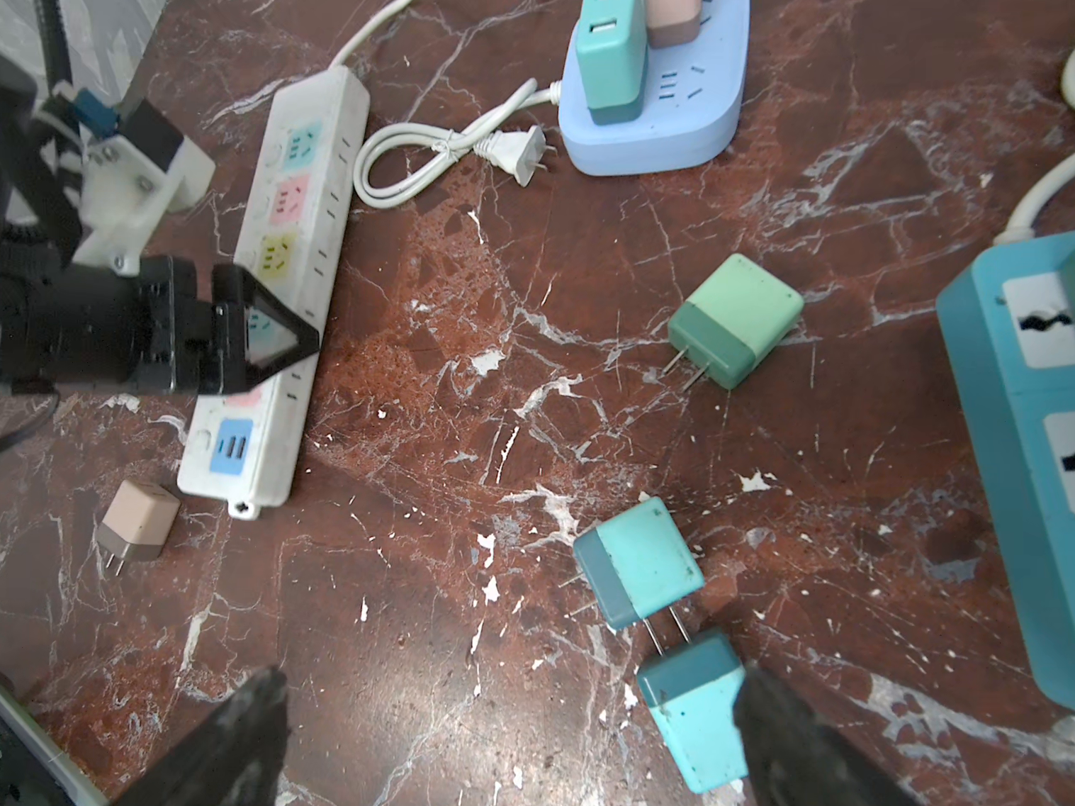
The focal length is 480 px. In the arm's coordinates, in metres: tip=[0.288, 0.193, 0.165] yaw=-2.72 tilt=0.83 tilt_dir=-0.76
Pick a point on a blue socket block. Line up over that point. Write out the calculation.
Blue socket block: at (691, 680)
Spot straight below the gripper: (614, 621)
Gap right in the image ≈ 0.029 m
Gap up in the image ≈ -0.020 m
Image right, in the arm's axes = (cos(yaw), sin(yaw)) = (cos(-2.72), sin(-2.72)) = (-0.912, -0.409)
Image up, in the arm's axes = (-sin(yaw), cos(yaw)) = (0.409, -0.912)
Move = gap right · image right + gap up · image up = 0.029 · (-0.912, -0.409) + (-0.020) · (0.409, -0.912) = (-0.035, 0.006) m
New position = tip + move = (0.288, 0.193) + (-0.035, 0.006) = (0.253, 0.199) m
Length of the move = √((-0.035)² + 0.006²) = 0.036 m
Lined up before moving (within 0.02 m)? 0.036 ≥ 0.02, so no
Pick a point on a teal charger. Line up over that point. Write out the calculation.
Teal charger: at (611, 33)
Spot straight below the gripper: (614, 621)
Gap right in the image ≈ 0.024 m
Gap up in the image ≈ 0.241 m
Image right, in the arm's axes = (cos(yaw), sin(yaw)) = (cos(-2.72), sin(-2.72)) = (-0.912, -0.409)
Image up, in the arm's axes = (-sin(yaw), cos(yaw)) = (0.409, -0.912)
Move = gap right · image right + gap up · image up = 0.024 · (-0.912, -0.409) + 0.241 · (0.409, -0.912) = (0.077, -0.230) m
New position = tip + move = (0.288, 0.193) + (0.077, -0.230) = (0.365, -0.037) m
Length of the move = √(0.077² + (-0.230)²) = 0.243 m
Lined up before moving (within 0.02 m)? 0.243 ≥ 0.02, so no
